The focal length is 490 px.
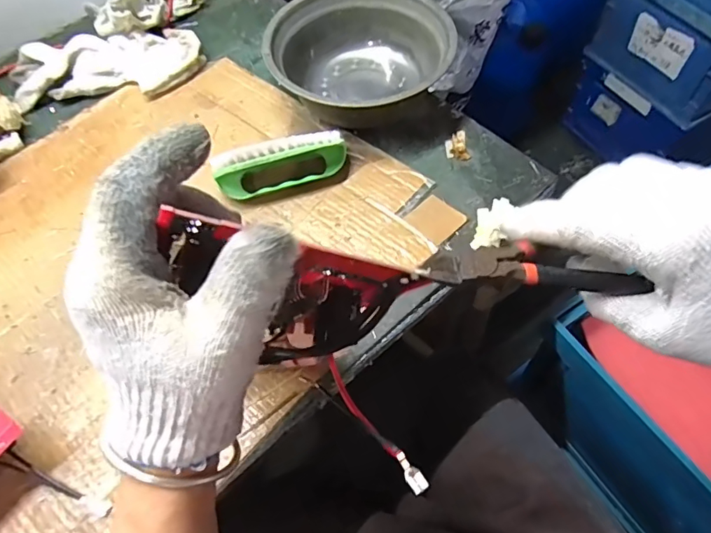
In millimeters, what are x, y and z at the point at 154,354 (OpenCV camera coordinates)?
(-79, 35, 196)

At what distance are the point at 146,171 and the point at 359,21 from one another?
43.5cm

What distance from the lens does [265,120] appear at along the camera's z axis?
21.25 inches

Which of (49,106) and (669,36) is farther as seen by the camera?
(669,36)

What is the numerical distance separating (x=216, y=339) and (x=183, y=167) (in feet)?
0.239

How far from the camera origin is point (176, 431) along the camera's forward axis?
207 millimetres

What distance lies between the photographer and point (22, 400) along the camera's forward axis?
0.389m

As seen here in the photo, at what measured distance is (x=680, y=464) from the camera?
0.496 meters

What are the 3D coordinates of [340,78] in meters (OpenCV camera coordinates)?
(-0.017, -0.214, 0.573)

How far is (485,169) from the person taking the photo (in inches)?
19.39

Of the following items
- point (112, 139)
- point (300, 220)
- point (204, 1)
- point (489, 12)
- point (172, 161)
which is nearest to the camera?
point (172, 161)

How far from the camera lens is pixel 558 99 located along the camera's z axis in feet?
4.847

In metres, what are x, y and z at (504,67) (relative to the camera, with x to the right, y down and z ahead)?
(0.384, -0.508, 1.268)

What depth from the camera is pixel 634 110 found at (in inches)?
51.85

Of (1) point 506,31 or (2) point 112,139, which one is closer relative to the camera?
(2) point 112,139

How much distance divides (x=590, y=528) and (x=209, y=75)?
617 mm

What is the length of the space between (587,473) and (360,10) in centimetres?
71.3

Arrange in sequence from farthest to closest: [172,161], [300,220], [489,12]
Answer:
[489,12] > [300,220] > [172,161]

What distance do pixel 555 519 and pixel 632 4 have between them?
121.8 cm

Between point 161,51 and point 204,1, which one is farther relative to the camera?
point 204,1

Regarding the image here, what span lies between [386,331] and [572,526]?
10.09 inches

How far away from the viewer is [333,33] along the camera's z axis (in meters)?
0.565

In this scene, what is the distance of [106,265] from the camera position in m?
0.192
